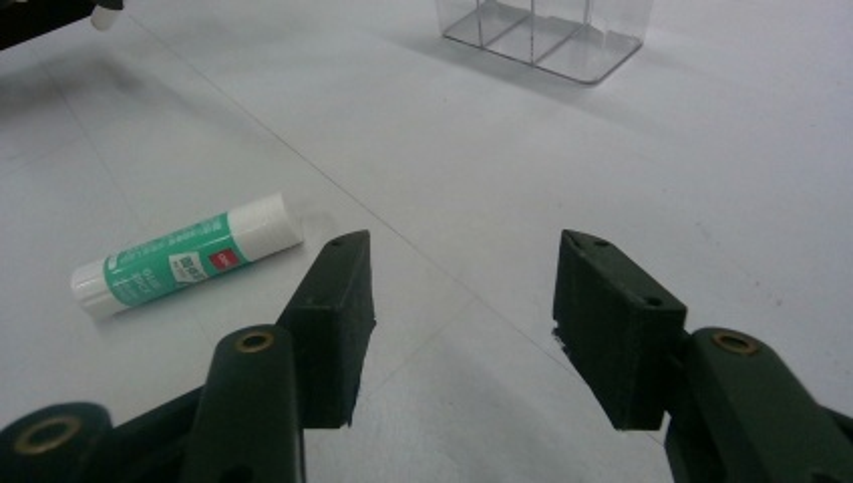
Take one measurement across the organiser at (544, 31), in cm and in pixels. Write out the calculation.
True span ≈ 11.9 cm
Edge pixels: (455, 42), (642, 42)
Span in the image = 642 − 455 = 187 px
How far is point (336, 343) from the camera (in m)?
0.073
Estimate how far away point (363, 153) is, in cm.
24.6
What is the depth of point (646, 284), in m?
0.077
